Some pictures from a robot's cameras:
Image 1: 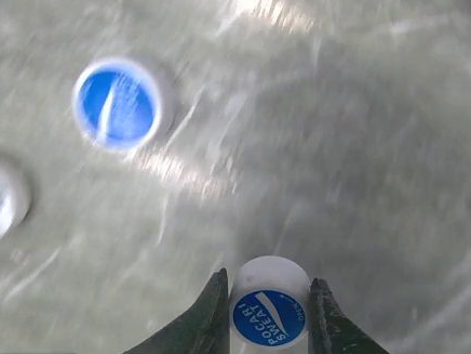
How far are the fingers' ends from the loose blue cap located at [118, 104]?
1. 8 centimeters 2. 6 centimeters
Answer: 1
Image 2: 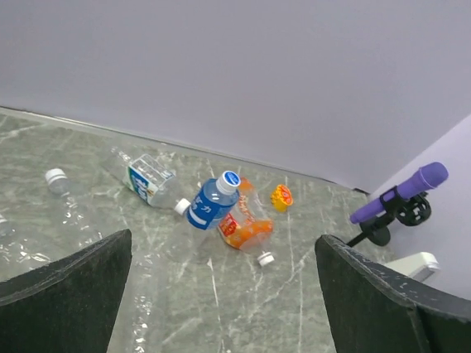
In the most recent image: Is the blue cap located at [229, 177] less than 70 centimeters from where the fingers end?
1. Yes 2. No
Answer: 1
